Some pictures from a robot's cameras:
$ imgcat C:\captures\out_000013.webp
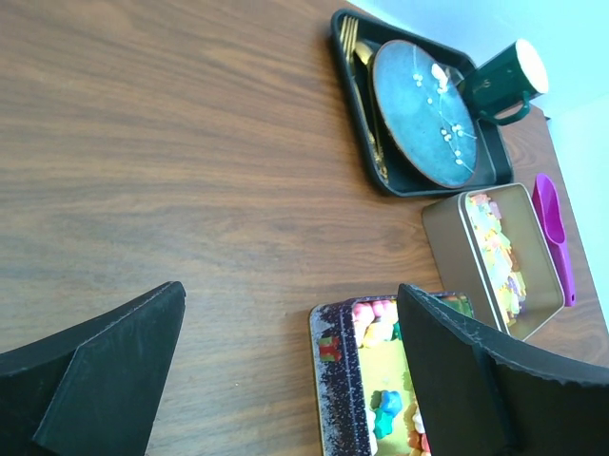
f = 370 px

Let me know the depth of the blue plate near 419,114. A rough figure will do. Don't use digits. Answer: fifty-one centimetres
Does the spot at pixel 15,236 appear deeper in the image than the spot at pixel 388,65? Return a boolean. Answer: false
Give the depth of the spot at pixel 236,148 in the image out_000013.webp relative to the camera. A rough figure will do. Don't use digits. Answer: thirty-three centimetres
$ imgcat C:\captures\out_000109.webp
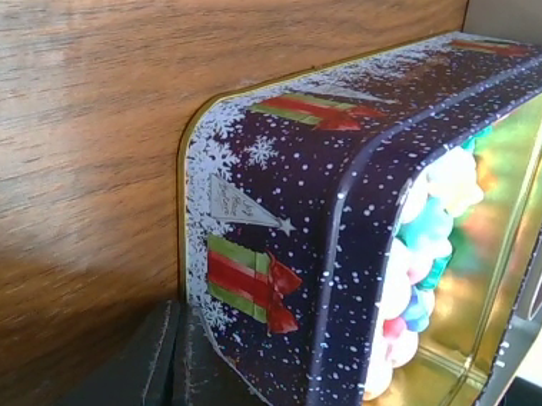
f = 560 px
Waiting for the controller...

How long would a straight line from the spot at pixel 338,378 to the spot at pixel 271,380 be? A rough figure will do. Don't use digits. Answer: two centimetres
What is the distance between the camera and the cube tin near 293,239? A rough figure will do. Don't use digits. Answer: twelve centimetres
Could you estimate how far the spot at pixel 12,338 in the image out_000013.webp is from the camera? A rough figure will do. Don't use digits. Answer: twenty-one centimetres
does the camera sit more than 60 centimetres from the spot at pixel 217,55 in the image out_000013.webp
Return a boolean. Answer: false
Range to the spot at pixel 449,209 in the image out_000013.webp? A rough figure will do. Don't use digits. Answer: forty-three centimetres
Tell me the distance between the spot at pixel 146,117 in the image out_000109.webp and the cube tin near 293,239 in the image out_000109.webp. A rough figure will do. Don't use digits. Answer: four centimetres
